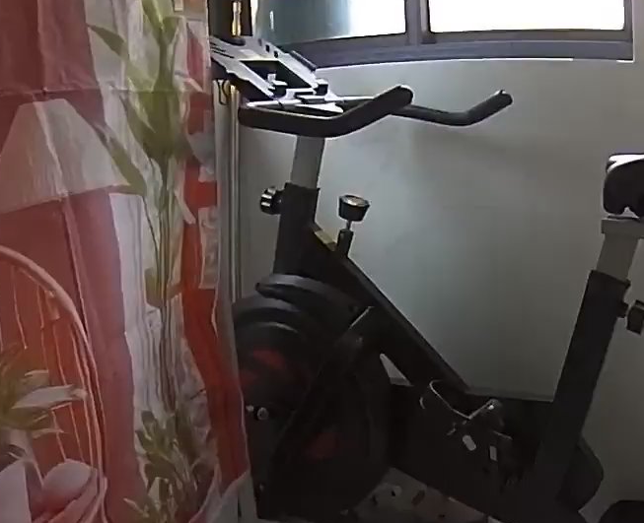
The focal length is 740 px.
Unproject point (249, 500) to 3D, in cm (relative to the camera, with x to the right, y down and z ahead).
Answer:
(-14.9, 47.3, 141.4)

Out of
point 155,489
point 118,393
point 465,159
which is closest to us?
point 118,393

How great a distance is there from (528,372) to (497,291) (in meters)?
0.183

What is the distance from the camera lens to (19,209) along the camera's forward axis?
0.782m

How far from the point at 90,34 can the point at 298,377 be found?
0.781 m

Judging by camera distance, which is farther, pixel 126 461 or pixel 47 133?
pixel 126 461

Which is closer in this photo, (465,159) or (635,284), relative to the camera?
(635,284)

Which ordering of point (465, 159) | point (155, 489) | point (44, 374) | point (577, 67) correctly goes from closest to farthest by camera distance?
1. point (44, 374)
2. point (155, 489)
3. point (577, 67)
4. point (465, 159)

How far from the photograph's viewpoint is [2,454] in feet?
2.380

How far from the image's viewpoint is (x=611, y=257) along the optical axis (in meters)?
1.064

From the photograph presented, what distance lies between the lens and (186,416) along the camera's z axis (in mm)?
1215

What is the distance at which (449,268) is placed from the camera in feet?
5.051

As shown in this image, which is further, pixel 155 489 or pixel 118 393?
pixel 155 489

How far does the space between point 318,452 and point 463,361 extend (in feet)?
1.218

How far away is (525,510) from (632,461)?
0.358 meters

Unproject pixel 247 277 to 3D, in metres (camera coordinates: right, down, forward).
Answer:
(-0.174, 0.035, 1.727)

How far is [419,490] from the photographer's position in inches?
57.03

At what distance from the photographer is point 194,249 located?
125.8 centimetres

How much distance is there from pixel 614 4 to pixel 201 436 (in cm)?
118.8

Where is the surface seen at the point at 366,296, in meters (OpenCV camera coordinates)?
(0.079, 0.064, 1.329)

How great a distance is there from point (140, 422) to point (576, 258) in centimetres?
87.9

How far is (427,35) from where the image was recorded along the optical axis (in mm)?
1619

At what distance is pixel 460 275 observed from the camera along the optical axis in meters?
1.533
